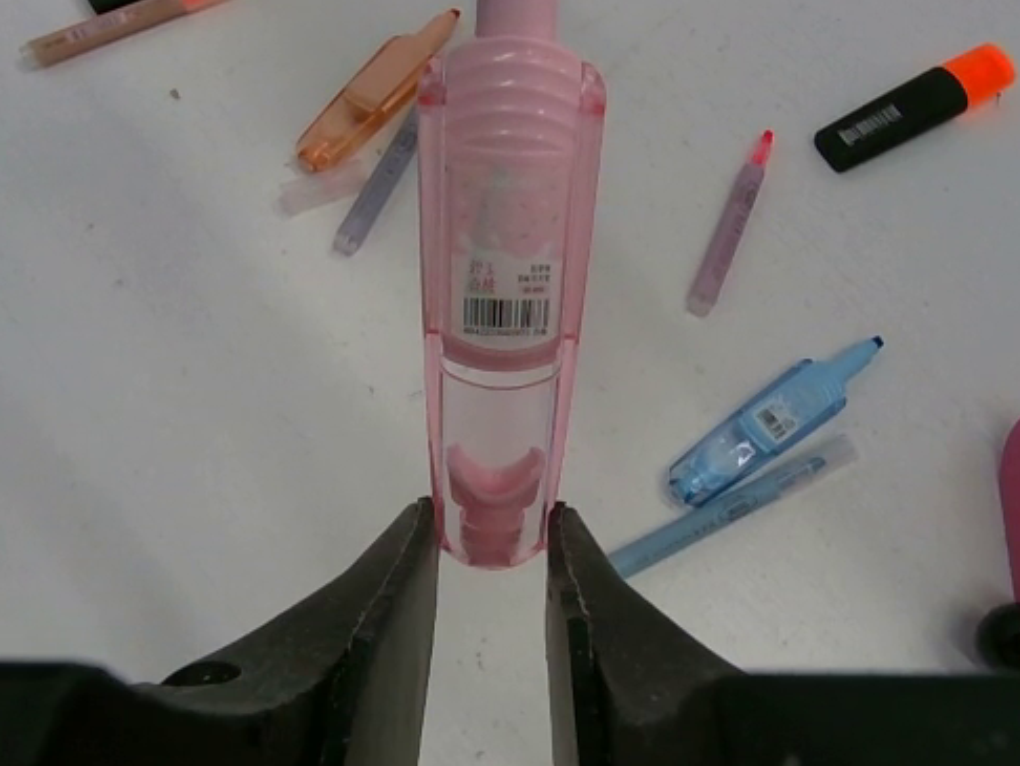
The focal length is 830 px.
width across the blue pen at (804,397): 0.026 m
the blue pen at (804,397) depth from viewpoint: 0.338 m
